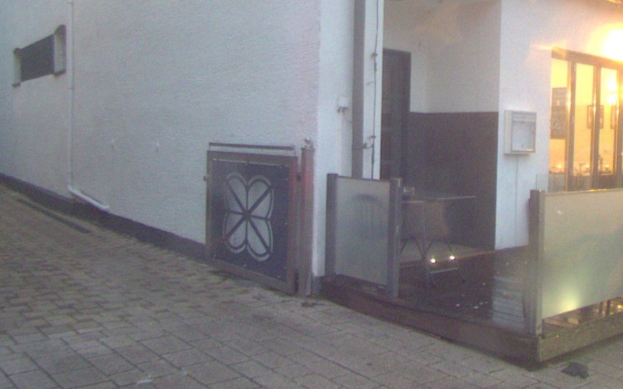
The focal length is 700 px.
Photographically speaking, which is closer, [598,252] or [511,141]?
[598,252]

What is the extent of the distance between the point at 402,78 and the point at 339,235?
2.85m

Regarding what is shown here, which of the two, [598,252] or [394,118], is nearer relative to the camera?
[598,252]

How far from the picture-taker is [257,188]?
7026 millimetres

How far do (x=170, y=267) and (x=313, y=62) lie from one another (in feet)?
9.73

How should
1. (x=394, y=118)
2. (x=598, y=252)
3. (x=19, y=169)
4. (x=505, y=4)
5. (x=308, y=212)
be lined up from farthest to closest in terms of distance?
(x=19, y=169) → (x=394, y=118) → (x=505, y=4) → (x=308, y=212) → (x=598, y=252)

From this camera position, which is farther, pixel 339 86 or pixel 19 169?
pixel 19 169

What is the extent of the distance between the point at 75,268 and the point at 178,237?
1483mm

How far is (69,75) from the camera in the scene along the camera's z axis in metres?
12.9

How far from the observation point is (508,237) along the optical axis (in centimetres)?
802

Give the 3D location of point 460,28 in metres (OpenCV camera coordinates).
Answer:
(1.78, -1.91, 8.13)

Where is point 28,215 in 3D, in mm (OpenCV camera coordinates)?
(-5043, 349, 12765)

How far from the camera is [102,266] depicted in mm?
7802

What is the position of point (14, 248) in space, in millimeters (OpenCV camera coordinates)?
(-3671, 629, 8888)

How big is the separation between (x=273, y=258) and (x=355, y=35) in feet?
6.90

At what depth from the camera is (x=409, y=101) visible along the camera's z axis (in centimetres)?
835

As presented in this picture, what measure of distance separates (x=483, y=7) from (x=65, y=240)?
6326mm

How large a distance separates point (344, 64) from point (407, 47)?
2.29 meters

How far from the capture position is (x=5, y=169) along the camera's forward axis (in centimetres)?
1918

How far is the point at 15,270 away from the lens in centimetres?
734

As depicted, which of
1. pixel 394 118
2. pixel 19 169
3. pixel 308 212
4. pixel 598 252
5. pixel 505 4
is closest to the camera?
pixel 598 252

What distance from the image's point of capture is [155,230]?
951cm

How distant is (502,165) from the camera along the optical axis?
7857 mm
